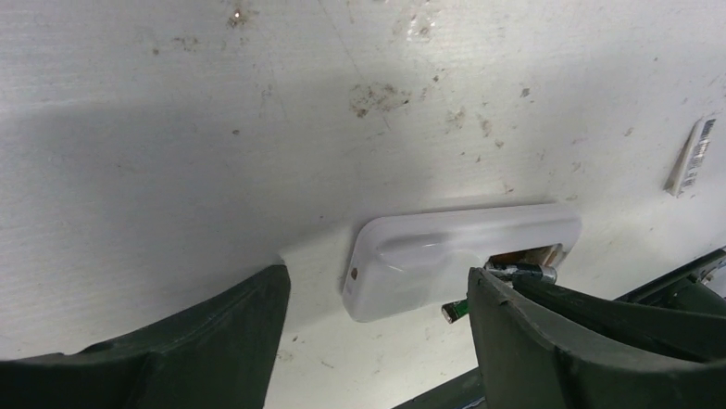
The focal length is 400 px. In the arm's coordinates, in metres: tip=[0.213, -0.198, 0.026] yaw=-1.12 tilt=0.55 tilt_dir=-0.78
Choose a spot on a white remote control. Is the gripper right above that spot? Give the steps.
White remote control: at (434, 264)
Where the gripper would land: (373, 269)
Error right in the picture: about 0.026 m
Error up in the picture: about -0.007 m
Picture right, in the arm's axes = (cos(yaw), sin(yaw)) = (cos(-1.12), sin(-1.12)) = (0.436, -0.900)
Picture up, in the arm's axes = (-sin(yaw), cos(yaw)) = (0.900, 0.436)
Move = error right * picture right + error up * picture up = 0.026 * (0.436, -0.900) + (-0.007) * (0.900, 0.436) = (0.005, -0.026) m
New position = tip + move = (0.213, -0.198) + (0.005, -0.026) = (0.218, -0.224) m
Length of the move = sqrt(0.005^2 + (-0.026)^2) = 0.026 m
Lined up (within 0.02 m)? 0.026 >= 0.02, so no
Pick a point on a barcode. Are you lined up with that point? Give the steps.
Barcode: at (690, 157)
Where the gripper would land: (373, 269)
Error right in the picture: about 0.239 m
Error up in the picture: about -0.026 m, after correcting for the viewing angle (in raw pixels, the point is above the landing spot)
Picture right, in the arm's axes = (cos(yaw), sin(yaw)) = (cos(-1.12), sin(-1.12)) = (0.436, -0.900)
Picture up, in the arm's axes = (-sin(yaw), cos(yaw)) = (0.900, 0.436)
Move = error right * picture right + error up * picture up = 0.239 * (0.436, -0.900) + (-0.026) * (0.900, 0.436) = (0.081, -0.226) m
New position = tip + move = (0.213, -0.198) + (0.081, -0.226) = (0.294, -0.424) m
Length of the move = sqrt(0.081^2 + (-0.226)^2) = 0.240 m
Lined up (within 0.02 m)? 0.240 >= 0.02, so no
